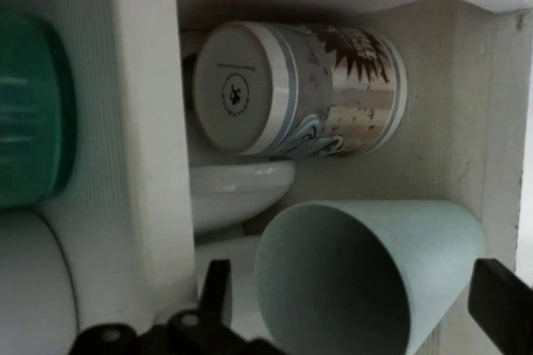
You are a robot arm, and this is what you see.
Q1. Width of the printed mug near x=301, y=91 greater than 10 cm?
A1. No.

Q2. Please estimate the real-world length of the printed mug near x=301, y=91, taking its longest visible dimension. Tell me briefly.
A2. The estimate for the length of the printed mug near x=301, y=91 is 13.5 cm.

Q3. Checking: how far is the printed mug near x=301, y=91 from my camera right now? Tell me briefly.
A3. The printed mug near x=301, y=91 is at a depth of 23.1 cm.

